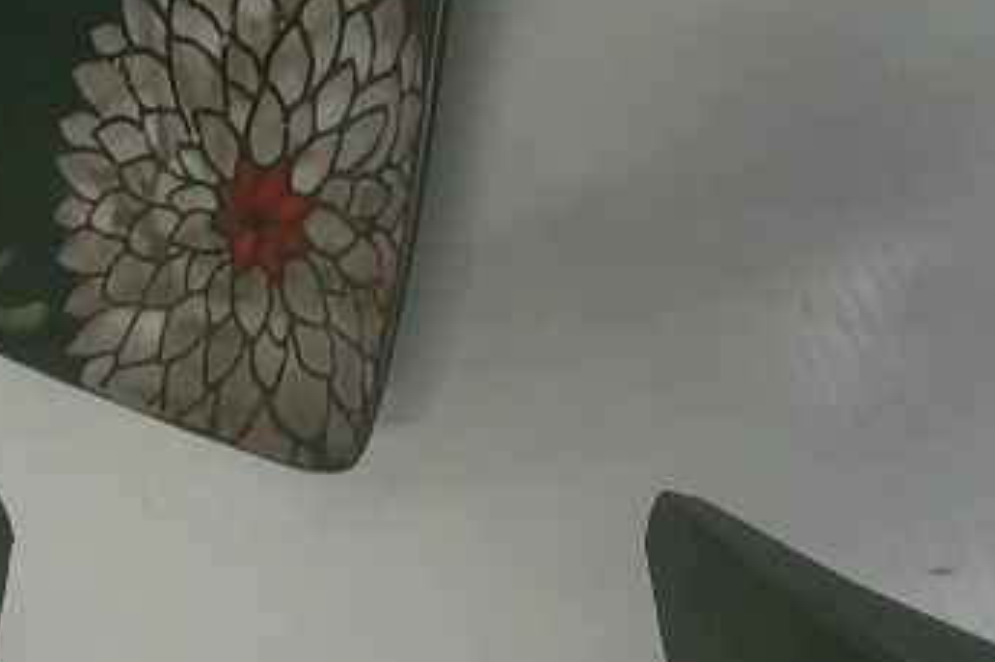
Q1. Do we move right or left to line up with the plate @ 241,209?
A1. left

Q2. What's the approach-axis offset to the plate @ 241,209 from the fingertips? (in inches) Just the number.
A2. 5.3

